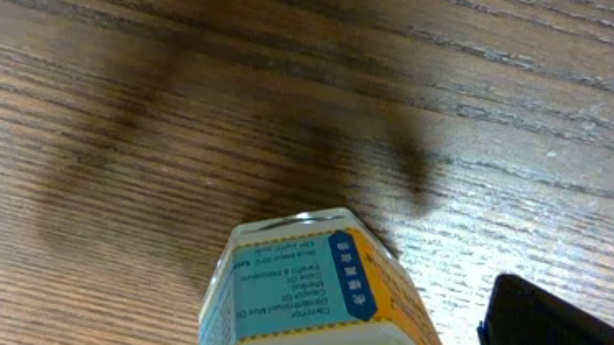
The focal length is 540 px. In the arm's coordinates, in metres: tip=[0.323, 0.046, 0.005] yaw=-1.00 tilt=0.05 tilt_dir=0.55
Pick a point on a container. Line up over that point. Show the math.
Container: at (316, 332)
Spot straight below the gripper: (227, 306)
Error right in the image ≈ 0.013 m
Error up in the image ≈ 0.009 m, ignoring height (the point only appears below the landing spot because of the viewpoint)
Image right, in the arm's axes = (cos(yaw), sin(yaw)) = (cos(-1.00), sin(-1.00)) = (0.540, -0.841)
Image up, in the arm's axes = (-sin(yaw), cos(yaw)) = (0.841, 0.540)
Move = error right × image right + error up × image up = 0.013 × (0.540, -0.841) + 0.009 × (0.841, 0.540) = (0.015, -0.006) m
New position = tip + move = (0.323, 0.046) + (0.015, -0.006) = (0.338, 0.040) m
Distance to move = √(0.015² + (-0.006)²) = 0.016 m
Lined up already (within 0.02 m)? 0.016 < 0.02, so yes
